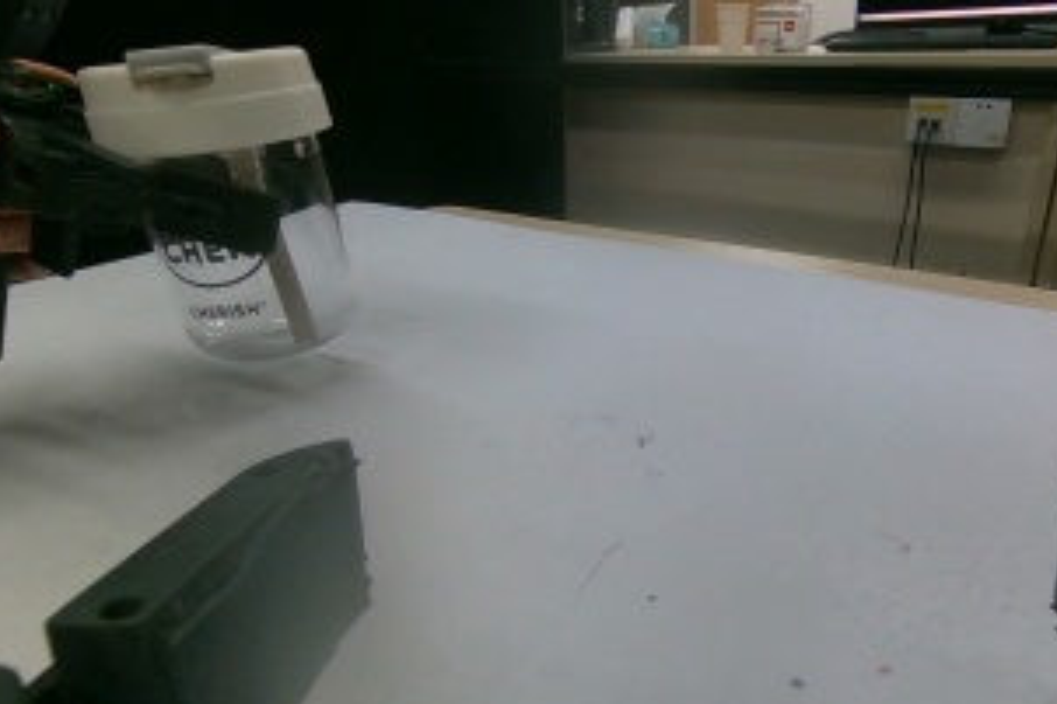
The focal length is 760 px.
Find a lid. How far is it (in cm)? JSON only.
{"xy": [197, 99], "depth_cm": 26.7}
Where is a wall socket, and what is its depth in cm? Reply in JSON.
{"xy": [967, 124], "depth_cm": 136.8}
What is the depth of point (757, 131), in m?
1.550
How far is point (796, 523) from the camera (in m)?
0.235
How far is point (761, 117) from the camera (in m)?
1.537
